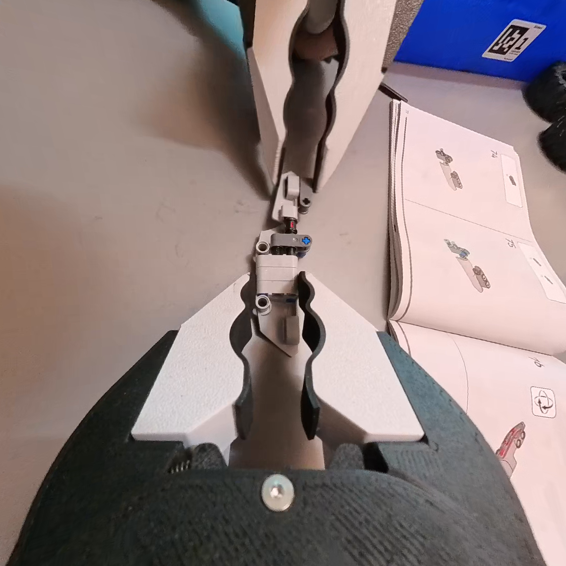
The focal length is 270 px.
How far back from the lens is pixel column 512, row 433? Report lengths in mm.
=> It's roughly 153 millimeters from the lens.
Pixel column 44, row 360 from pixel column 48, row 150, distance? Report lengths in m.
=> approx 0.117 meters
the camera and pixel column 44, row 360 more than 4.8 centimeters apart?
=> yep
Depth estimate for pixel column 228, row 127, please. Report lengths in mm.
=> Looks like 196 millimeters.
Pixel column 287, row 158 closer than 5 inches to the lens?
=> nope
